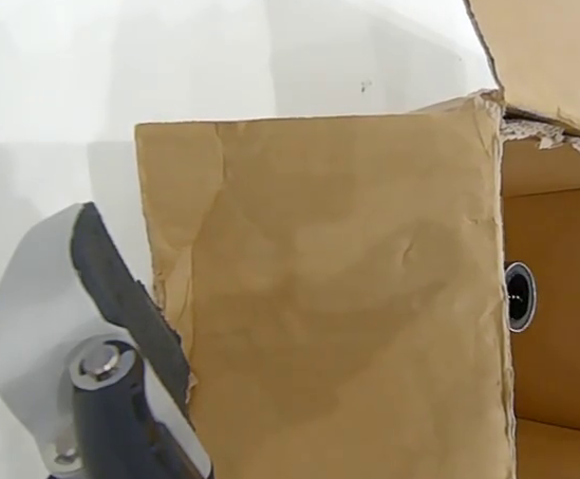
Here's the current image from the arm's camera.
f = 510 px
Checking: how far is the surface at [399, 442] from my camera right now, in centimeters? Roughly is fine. 16 cm
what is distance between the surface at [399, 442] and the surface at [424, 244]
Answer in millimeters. 63 mm
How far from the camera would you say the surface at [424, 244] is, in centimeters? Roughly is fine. 16 cm
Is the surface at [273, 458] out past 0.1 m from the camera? Yes
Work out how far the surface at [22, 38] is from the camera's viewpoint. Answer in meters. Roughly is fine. 0.23 m
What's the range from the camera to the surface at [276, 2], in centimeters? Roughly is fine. 31 cm
